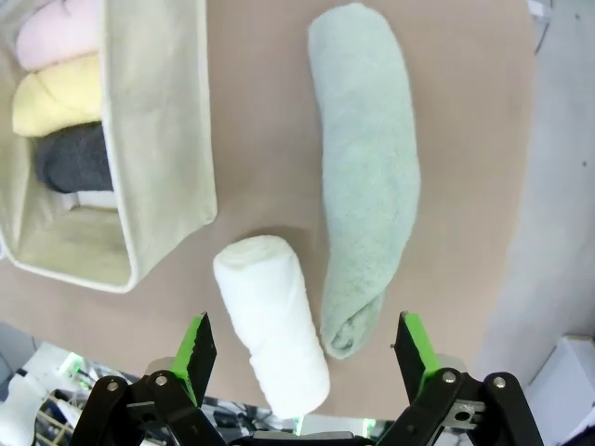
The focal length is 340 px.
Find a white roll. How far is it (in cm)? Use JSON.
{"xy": [258, 276], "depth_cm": 30.9}
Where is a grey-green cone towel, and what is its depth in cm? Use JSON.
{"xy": [370, 166], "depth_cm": 17.6}
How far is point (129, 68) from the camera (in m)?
0.193
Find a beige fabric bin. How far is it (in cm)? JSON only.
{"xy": [65, 241], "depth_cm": 31.6}
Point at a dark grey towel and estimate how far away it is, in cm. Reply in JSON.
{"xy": [71, 158], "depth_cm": 29.5}
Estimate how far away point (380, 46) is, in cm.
22.6
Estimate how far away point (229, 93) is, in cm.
30.8
